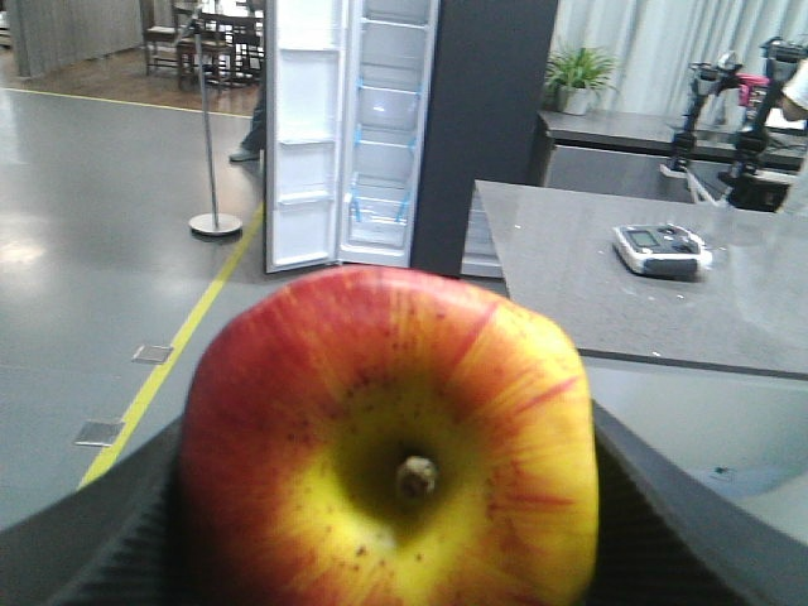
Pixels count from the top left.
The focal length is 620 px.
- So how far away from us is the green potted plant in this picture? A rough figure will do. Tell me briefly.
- Depth: 3.01m.
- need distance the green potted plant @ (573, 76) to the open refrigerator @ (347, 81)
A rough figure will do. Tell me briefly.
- Close to 1.09m.
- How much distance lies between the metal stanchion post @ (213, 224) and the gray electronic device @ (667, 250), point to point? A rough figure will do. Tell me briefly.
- 2.80m
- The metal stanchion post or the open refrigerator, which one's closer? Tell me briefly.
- The open refrigerator, it seems.
